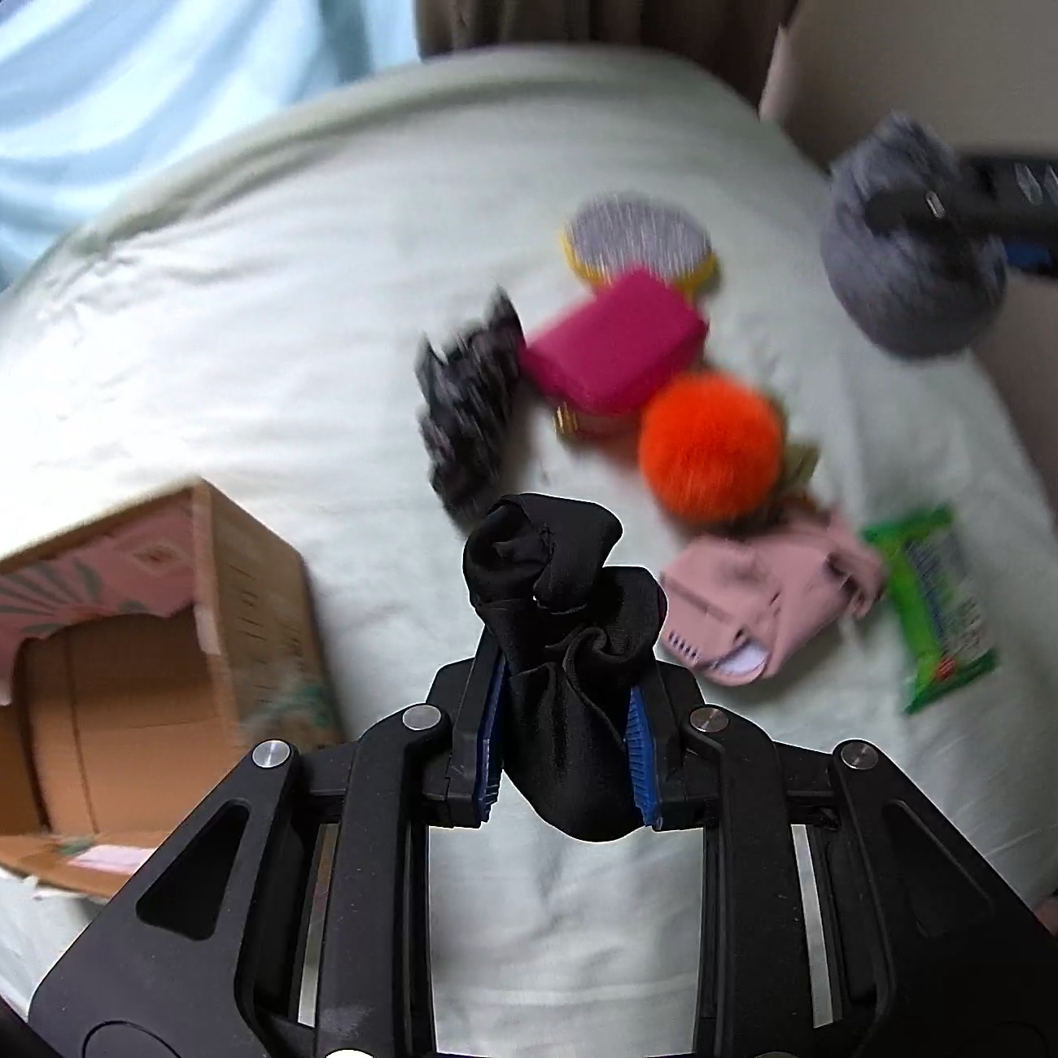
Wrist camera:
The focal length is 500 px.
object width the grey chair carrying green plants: not in the image
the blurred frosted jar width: blurred frosted jar not found
